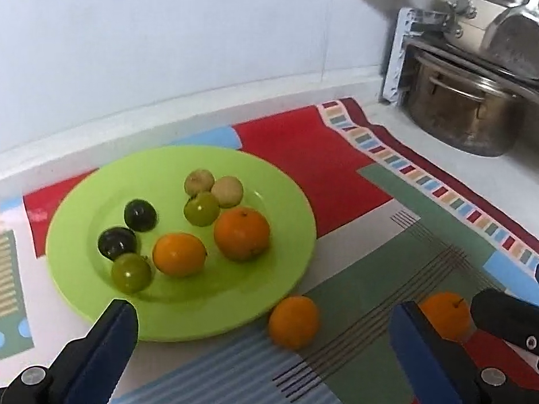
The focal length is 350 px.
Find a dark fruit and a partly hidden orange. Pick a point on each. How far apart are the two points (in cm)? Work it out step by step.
Dark fruit: at (119, 240), depth ≈ 24.1 cm
Partly hidden orange: at (294, 317), depth ≈ 20.6 cm
Offset across the image ≈ 13.1 cm
Depth offset = 24.1 - 20.6 = 3.5 cm
Straight-line distance = √(offset across the image² + depth offset²) = √(13.1² + 3.5²) = 13.6 cm
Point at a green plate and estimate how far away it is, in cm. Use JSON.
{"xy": [211, 302], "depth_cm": 22.6}
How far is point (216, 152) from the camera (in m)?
0.351
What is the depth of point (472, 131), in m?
0.421
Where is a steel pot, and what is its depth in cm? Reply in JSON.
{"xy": [454, 103], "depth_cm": 41.3}
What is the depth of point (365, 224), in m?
0.312
